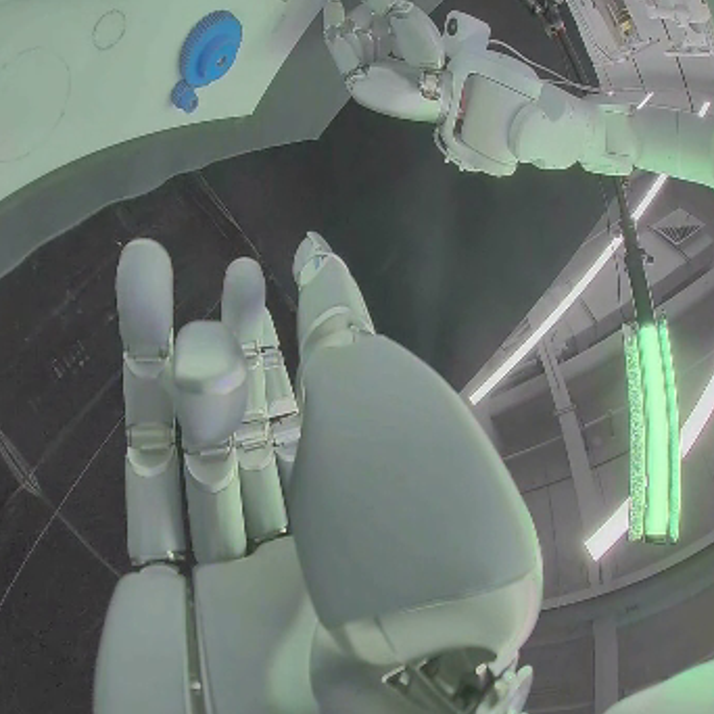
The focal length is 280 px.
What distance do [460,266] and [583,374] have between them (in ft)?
7.754

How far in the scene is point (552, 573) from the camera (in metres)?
1.748

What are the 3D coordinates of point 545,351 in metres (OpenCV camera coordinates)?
(1.961, -0.049, 2.562)

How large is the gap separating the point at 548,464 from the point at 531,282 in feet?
6.225

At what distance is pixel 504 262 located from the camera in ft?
3.801

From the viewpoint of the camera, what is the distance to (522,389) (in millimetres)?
2657

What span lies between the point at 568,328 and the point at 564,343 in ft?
0.453

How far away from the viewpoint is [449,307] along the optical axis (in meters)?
1.219

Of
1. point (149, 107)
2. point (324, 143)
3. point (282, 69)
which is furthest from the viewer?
point (324, 143)

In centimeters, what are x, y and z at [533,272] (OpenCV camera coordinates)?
(85.2, -32.6, 119.2)

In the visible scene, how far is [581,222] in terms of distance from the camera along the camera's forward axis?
3.680 ft

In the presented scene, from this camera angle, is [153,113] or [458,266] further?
[458,266]

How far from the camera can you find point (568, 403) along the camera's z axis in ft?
6.748

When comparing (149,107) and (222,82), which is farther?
(222,82)

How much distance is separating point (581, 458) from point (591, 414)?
2.357ft

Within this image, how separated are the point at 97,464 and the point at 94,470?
0.043ft

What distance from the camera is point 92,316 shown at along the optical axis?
49.6 centimetres

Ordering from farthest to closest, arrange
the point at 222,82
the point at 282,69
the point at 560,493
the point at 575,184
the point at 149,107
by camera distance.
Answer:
the point at 560,493, the point at 575,184, the point at 282,69, the point at 222,82, the point at 149,107

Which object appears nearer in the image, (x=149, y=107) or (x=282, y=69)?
(x=149, y=107)

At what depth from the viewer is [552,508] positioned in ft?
6.954

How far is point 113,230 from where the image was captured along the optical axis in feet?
1.789

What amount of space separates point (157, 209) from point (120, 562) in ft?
2.489

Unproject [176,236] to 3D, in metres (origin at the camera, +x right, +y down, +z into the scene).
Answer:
(-0.529, -0.288, 0.698)
